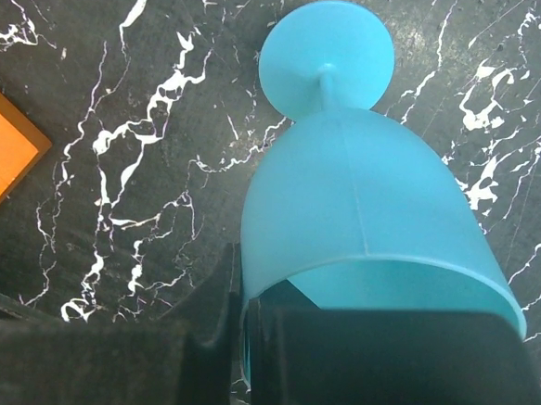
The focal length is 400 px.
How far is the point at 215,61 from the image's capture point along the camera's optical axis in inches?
10.15

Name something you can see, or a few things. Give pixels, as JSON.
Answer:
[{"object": "teal wine glass", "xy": [364, 204]}]

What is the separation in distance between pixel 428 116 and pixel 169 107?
17.1cm

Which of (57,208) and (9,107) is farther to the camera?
(57,208)

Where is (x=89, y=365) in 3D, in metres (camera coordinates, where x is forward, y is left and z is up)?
(0.030, 0.014, -0.013)

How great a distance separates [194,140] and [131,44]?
0.243 ft

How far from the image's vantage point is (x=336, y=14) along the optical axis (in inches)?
8.01

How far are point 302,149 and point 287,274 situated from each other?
46 millimetres

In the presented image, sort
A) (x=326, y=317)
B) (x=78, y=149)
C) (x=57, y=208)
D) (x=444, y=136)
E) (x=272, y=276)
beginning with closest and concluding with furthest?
(x=326, y=317) < (x=272, y=276) < (x=444, y=136) < (x=78, y=149) < (x=57, y=208)

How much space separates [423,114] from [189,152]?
15.9 cm

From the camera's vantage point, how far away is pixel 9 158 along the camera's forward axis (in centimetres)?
27.4

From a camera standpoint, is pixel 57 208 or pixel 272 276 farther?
pixel 57 208

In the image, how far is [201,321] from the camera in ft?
0.247

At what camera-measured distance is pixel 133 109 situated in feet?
0.901

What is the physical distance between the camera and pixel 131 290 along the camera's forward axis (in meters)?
0.340

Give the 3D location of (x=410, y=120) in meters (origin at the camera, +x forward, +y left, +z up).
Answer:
(0.265, -0.091, 0.053)

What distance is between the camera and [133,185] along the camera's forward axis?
0.980 ft

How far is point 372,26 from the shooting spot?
20.6 centimetres
